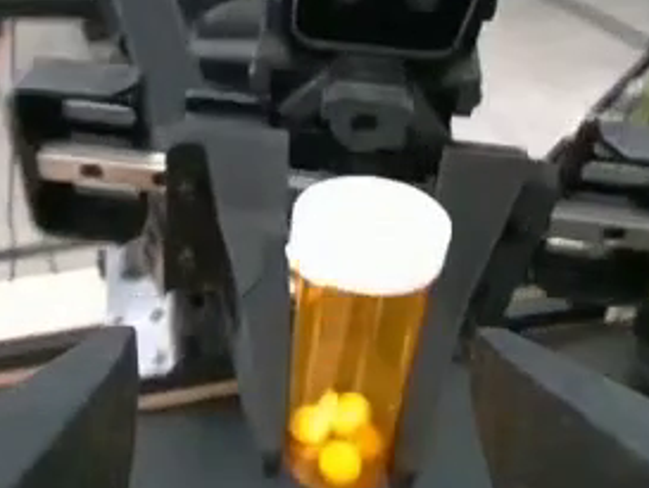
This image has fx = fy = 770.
Distance (the surface at (564, 96), the surface at (552, 205)) = 3.344 m
dist the surface at (602, 20) to the surface at (15, 239) = 3.211 m
the surface at (602, 20)/the surface at (421, 41) farther from lens = the surface at (602, 20)
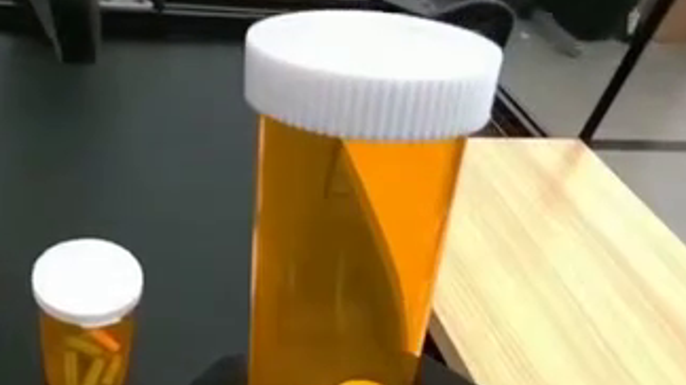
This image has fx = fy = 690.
Distance (the surface at (377, 316), the surface at (219, 170)) = 0.396 m
dist the surface at (181, 212) to the surface at (602, 341) = 0.248 m
the surface at (37, 104)/the surface at (377, 316) farther from lens = the surface at (37, 104)
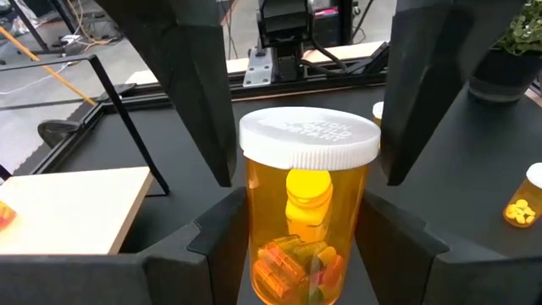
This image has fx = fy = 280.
Distance (the surface at (304, 275), the surface at (211, 247)) = 0.041 m
dist the surface at (61, 136) to the surface at (372, 96) = 0.534 m
the surface at (304, 275)/the surface at (176, 133) farther from lens = the surface at (176, 133)
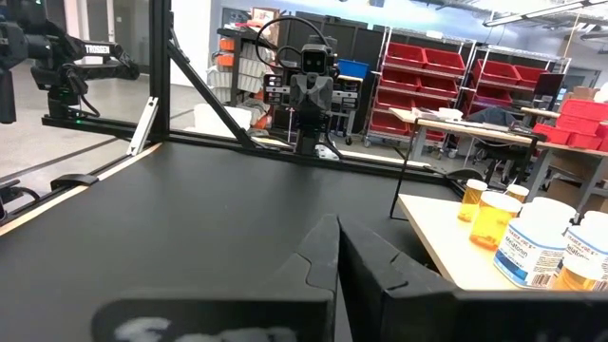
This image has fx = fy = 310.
Distance (the surface at (522, 226), the surface at (583, 69)) = 5.538 m
dist the surface at (60, 123) to the surface at (270, 227) = 0.626 m
the surface at (581, 202)/the surface at (60, 123) farther from lens = the surface at (581, 202)
